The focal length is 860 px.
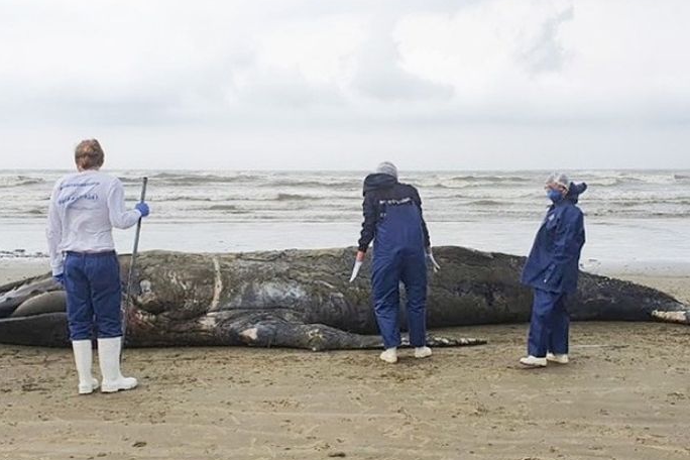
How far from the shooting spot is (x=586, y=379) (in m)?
7.37

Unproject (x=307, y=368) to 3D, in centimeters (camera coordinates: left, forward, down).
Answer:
(35, 797, 127)

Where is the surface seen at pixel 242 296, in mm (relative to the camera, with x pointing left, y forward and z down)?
(1131, 9548, 729)

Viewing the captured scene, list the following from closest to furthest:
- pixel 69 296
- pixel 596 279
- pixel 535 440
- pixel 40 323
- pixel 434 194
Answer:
pixel 535 440 → pixel 69 296 → pixel 40 323 → pixel 596 279 → pixel 434 194

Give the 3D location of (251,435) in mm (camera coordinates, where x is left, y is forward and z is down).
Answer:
(632, 5873, 1389)

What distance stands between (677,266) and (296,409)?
11135 mm

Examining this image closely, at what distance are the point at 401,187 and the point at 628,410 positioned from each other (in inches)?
121

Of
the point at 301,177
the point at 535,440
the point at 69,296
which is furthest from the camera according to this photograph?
the point at 301,177

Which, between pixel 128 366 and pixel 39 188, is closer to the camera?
pixel 128 366

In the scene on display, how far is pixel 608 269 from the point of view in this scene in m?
15.2

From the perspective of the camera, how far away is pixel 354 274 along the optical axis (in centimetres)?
840

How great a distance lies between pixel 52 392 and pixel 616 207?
2840 centimetres

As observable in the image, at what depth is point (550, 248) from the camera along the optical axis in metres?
7.92

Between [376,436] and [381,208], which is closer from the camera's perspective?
[376,436]

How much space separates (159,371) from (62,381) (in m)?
0.86

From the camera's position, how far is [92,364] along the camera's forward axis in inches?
311

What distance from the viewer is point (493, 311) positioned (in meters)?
10.6

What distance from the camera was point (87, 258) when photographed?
6982 mm

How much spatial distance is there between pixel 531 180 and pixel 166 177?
22104 millimetres

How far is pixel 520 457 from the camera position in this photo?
5391 millimetres

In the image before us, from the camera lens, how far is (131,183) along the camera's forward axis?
159 feet

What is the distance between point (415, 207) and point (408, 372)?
1635mm

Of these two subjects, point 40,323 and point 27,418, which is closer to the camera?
point 27,418
